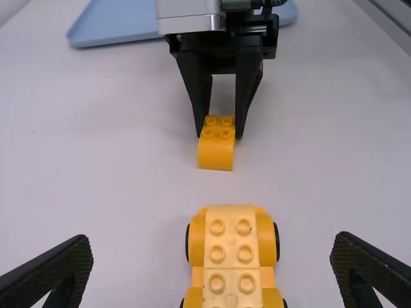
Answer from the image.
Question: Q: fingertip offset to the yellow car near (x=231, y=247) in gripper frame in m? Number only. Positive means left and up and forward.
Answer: -0.011, -0.039, 0.037

